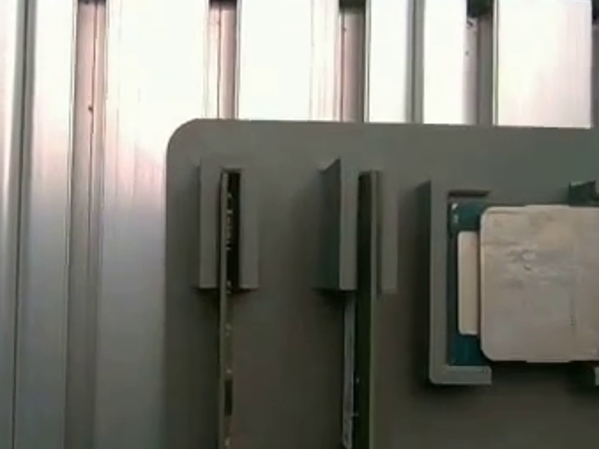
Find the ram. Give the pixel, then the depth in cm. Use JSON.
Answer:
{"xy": [228, 373], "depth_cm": 18.9}

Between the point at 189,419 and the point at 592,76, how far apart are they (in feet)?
0.541

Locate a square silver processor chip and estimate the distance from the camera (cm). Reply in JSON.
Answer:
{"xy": [546, 285], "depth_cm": 20.3}

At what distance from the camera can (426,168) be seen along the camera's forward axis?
21.4cm

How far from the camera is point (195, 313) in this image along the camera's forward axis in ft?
0.655

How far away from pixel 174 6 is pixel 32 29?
1.72 inches

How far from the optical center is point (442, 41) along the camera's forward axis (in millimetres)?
228

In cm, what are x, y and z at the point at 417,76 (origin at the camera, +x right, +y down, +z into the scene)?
(3.6, -4.5, 22.6)

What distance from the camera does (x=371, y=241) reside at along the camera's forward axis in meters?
0.184

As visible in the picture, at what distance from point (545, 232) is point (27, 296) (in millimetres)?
148

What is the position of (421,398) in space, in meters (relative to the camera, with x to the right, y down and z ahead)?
(0.035, 0.051, 0.207)

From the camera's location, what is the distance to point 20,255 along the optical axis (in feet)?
0.648

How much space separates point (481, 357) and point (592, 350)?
0.102 feet

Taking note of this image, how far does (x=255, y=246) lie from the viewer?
0.182 metres

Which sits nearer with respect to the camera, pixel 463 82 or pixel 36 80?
pixel 36 80

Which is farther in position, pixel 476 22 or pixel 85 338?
pixel 476 22

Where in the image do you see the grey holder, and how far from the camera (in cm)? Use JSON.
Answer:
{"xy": [292, 373], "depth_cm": 20.1}

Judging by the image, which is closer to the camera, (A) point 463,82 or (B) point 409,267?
(B) point 409,267

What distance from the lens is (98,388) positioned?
19.6 centimetres

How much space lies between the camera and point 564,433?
0.701ft

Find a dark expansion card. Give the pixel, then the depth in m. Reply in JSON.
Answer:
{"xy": [354, 373], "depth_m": 0.190}
